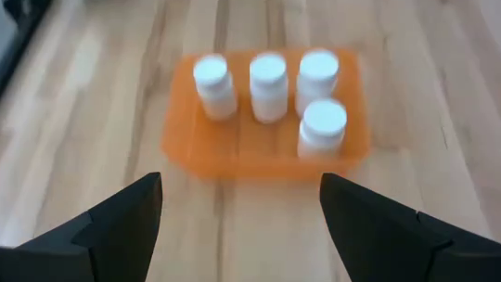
How big is the pill bottle located at [213, 80] along its longest side?
=> 8cm.
Give me the width of the pill bottle located at [213, 80], please.
=> 4cm.
